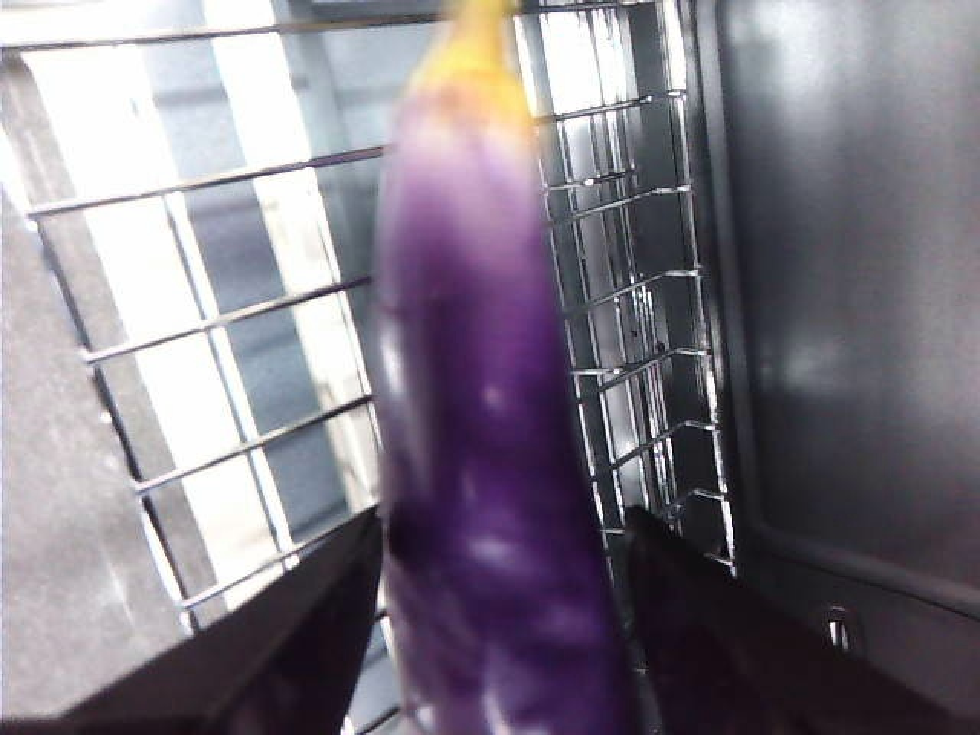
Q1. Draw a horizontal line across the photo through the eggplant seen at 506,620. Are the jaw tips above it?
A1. yes

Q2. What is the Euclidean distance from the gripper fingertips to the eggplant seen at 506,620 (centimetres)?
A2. 1.7

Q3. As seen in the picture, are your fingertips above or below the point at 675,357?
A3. below

